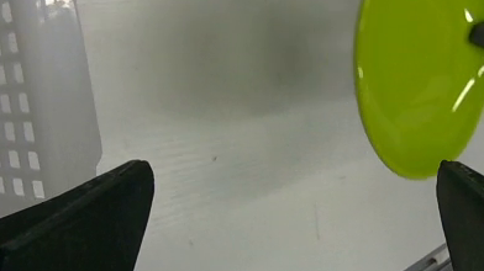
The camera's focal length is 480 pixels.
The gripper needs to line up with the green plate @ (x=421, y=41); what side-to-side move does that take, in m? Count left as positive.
-0.073
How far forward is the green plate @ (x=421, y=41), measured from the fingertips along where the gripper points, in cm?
14.0
